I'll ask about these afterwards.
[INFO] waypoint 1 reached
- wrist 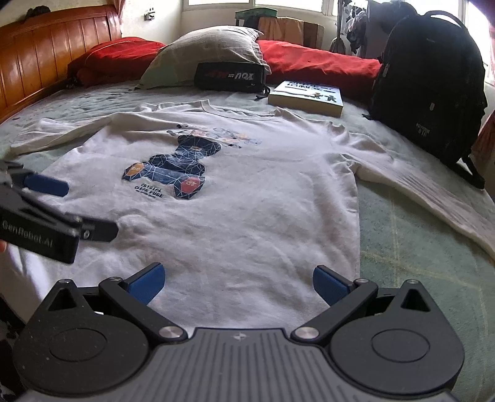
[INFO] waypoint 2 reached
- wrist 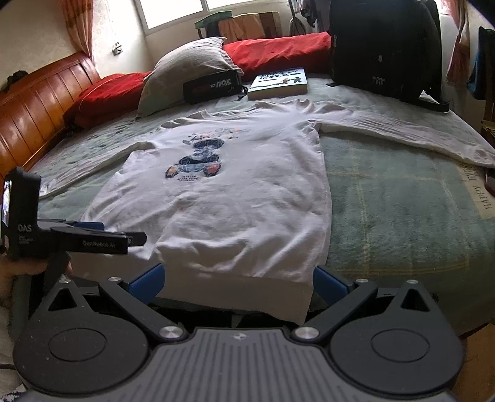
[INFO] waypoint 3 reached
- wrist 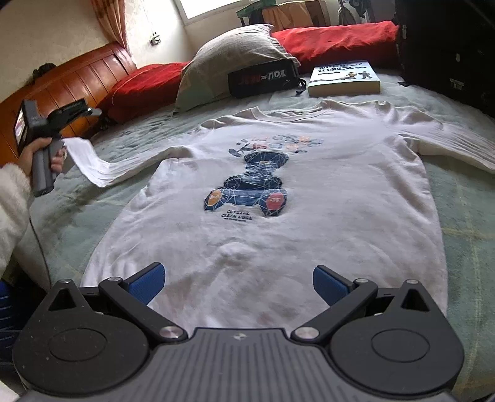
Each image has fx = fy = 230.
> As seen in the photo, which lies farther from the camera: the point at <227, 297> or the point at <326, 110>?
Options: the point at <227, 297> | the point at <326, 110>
the point at <326, 110>
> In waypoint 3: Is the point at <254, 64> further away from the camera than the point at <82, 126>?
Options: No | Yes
No
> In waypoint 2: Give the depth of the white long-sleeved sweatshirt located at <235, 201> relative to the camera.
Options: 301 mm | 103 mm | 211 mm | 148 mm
301 mm
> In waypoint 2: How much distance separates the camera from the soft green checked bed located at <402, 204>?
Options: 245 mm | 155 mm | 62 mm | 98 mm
245 mm
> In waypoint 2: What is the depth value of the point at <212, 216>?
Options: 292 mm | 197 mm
292 mm
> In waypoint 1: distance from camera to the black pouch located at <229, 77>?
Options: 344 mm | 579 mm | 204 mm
579 mm
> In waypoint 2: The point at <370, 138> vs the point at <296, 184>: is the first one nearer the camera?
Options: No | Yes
No
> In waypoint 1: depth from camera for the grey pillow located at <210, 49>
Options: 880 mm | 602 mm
602 mm
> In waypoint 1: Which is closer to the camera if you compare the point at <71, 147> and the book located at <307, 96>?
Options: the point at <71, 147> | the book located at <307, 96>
the point at <71, 147>
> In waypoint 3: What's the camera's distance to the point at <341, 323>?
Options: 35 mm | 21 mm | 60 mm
60 mm
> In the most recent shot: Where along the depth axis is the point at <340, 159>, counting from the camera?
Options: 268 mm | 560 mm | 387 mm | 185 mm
268 mm
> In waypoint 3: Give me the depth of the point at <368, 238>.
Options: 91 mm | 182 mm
182 mm
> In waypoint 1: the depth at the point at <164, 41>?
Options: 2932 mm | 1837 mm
1837 mm
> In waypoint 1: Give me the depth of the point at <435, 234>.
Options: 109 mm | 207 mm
207 mm
